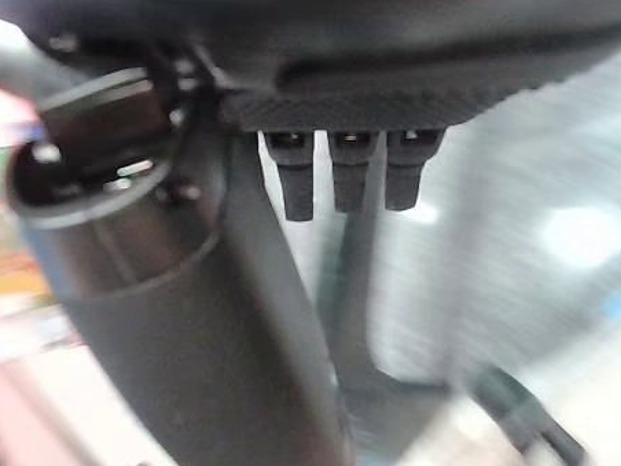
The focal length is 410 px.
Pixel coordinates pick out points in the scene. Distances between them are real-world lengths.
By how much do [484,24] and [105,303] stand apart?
0.064 m

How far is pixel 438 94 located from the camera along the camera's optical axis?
0.061 m

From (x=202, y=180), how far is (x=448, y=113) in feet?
0.133

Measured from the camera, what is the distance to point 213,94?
60mm

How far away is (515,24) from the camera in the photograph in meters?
0.047

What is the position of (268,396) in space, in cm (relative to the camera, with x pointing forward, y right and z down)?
(8.4, -0.9, 3.3)

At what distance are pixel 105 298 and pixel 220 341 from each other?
2.0 cm

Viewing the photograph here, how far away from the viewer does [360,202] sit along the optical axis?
0.157 meters

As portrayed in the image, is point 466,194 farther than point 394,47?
Yes

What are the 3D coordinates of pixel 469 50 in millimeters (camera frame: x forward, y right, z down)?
(51, 19, -22)

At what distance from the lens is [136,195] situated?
2.18 inches

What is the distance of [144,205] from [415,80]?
41 millimetres

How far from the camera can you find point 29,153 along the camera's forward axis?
0.063 m

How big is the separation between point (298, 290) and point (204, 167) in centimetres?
3.9

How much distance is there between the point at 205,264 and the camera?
63mm

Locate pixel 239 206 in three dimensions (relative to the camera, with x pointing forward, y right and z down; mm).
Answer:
(67, -12, -4)

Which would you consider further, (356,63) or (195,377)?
(195,377)

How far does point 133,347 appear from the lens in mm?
69

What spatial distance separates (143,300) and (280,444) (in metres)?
0.053

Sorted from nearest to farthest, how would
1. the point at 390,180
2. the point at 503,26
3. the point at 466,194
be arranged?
the point at 503,26, the point at 390,180, the point at 466,194

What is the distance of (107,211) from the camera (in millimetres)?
55

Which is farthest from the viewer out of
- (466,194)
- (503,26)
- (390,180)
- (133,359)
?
(466,194)

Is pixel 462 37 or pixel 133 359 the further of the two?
pixel 133 359
